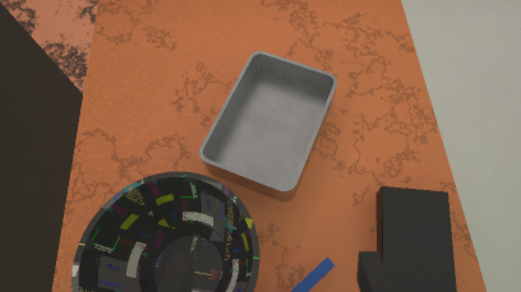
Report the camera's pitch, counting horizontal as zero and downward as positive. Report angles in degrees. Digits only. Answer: 66
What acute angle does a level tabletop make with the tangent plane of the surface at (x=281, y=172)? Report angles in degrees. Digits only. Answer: 0
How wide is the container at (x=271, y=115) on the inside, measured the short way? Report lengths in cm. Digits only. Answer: 9
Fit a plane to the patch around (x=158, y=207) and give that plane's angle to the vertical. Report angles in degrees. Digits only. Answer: 27
